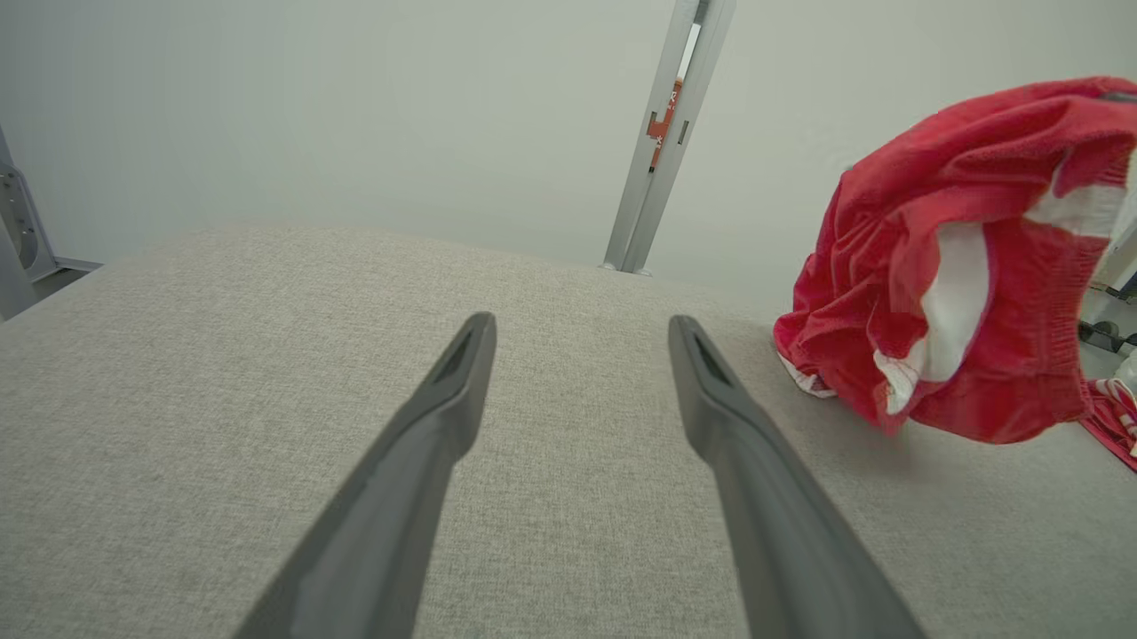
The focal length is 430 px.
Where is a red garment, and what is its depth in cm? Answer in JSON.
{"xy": [929, 327], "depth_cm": 19.9}
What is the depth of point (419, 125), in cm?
64.1
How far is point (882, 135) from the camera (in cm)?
67.4
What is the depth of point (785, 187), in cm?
71.5
